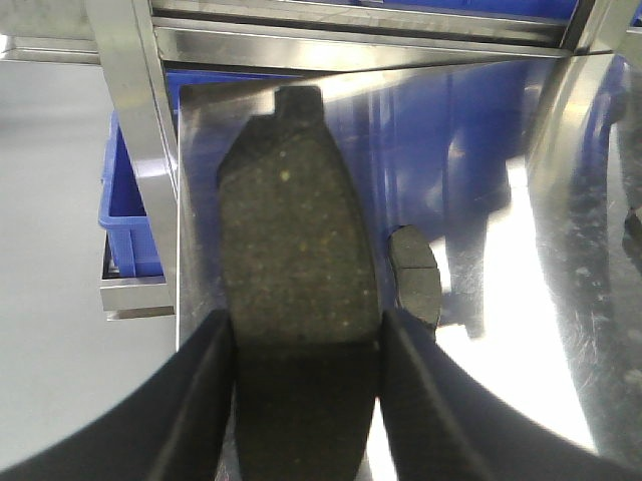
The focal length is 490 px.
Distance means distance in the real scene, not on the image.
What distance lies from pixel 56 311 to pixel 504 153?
124.2cm

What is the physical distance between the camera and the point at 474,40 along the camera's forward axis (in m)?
0.698

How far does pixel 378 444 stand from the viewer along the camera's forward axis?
309 mm

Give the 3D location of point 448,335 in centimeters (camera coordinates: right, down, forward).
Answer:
(10.3, 8.6, 36.4)

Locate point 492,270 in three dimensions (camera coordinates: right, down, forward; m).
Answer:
(0.152, 0.042, 0.409)

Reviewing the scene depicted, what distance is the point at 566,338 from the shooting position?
1.201 feet

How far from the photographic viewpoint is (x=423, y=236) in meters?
0.422

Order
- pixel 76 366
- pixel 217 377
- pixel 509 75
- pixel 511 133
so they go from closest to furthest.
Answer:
pixel 217 377
pixel 511 133
pixel 509 75
pixel 76 366

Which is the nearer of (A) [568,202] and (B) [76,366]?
(A) [568,202]

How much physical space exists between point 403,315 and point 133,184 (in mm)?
953

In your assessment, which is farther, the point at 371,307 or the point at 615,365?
the point at 615,365

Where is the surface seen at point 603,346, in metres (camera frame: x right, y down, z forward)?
(0.215, 0.093, 0.362)

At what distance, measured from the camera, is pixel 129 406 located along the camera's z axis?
0.254ft

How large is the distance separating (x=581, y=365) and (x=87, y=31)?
0.597m

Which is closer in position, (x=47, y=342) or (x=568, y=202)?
(x=568, y=202)

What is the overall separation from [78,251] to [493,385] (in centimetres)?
140.8

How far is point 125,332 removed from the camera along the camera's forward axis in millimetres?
1295

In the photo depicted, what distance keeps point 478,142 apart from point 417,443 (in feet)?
1.613

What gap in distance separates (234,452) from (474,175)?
1.120 ft

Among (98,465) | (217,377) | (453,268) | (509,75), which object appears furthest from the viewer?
(509,75)

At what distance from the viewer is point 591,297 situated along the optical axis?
393mm

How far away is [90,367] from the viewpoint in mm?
1227

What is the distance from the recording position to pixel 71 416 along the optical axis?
1138mm
